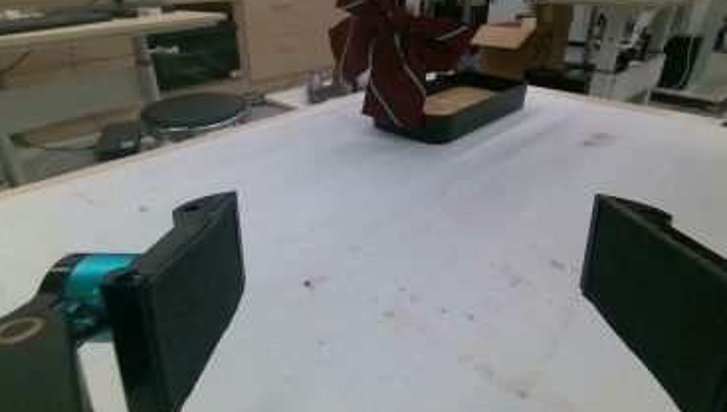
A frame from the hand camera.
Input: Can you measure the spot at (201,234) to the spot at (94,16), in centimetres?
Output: 165.4 cm
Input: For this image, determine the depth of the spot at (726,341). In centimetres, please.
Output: 6.2 cm
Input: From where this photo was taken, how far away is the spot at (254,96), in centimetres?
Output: 285.8 cm
